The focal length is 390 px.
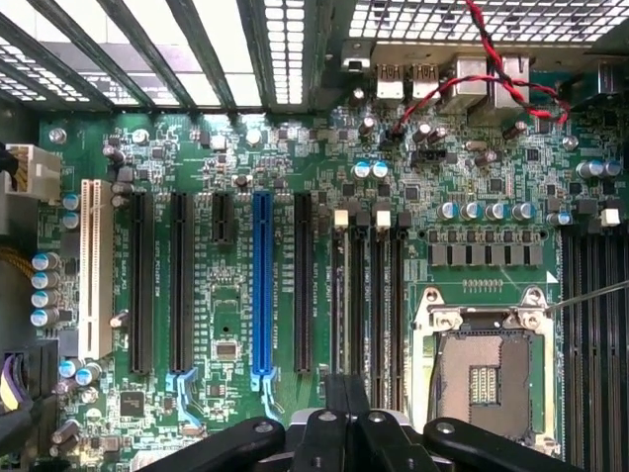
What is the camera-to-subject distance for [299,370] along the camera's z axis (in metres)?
0.19

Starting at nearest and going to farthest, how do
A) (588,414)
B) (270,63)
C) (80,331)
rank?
1. (270,63)
2. (80,331)
3. (588,414)

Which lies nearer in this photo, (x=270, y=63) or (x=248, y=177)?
(x=270, y=63)

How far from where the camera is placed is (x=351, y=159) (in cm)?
20.6

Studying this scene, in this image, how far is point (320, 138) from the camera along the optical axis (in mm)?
206

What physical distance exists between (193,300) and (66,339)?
65 mm

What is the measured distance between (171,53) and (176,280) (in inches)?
4.09

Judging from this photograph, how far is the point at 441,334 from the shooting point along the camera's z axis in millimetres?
202

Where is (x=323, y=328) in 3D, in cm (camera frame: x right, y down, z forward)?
(0.5, 4.8, 20.1)

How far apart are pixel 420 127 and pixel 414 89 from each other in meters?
0.02

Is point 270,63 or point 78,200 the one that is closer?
point 270,63

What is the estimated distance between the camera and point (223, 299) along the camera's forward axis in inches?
7.87

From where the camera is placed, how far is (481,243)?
20.6 cm

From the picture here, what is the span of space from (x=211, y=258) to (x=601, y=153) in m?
0.22

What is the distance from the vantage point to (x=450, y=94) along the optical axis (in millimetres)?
188

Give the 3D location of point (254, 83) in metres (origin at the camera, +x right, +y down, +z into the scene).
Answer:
(-0.027, -0.068, 0.173)

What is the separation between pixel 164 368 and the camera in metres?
0.20

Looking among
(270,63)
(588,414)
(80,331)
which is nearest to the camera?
(270,63)

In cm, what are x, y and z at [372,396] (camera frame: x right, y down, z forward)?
(3.0, 8.3, 19.9)

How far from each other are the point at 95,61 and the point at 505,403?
0.815ft

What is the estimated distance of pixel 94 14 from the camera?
12.3 cm

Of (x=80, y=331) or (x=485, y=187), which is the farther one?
(x=485, y=187)

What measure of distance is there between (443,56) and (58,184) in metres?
0.20
